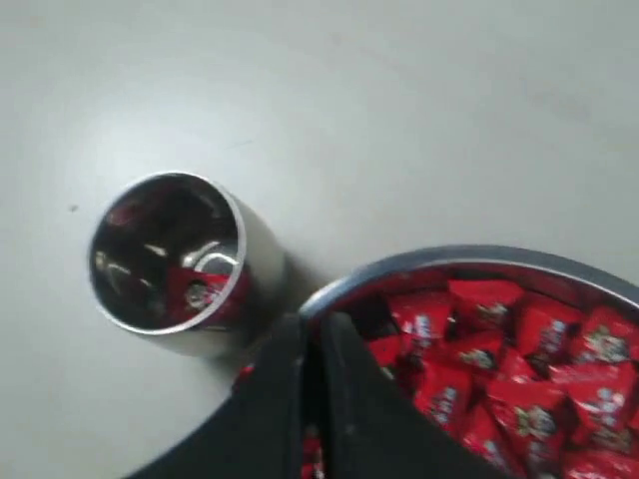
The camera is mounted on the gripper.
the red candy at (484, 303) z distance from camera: 21 cm.
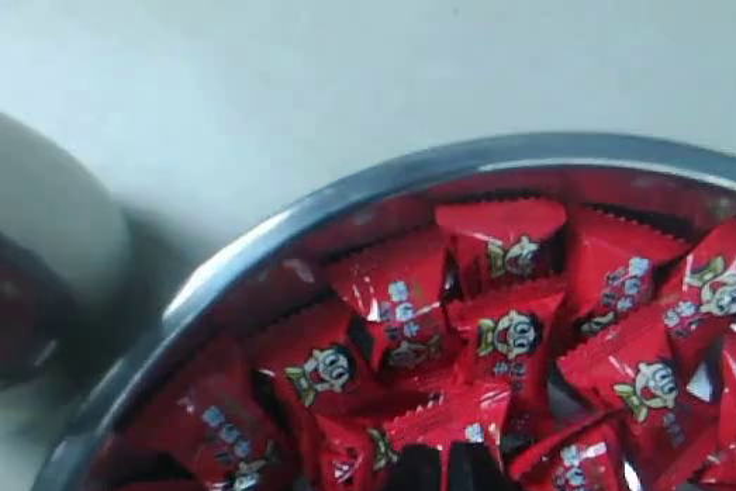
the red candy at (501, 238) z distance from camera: 16 cm.
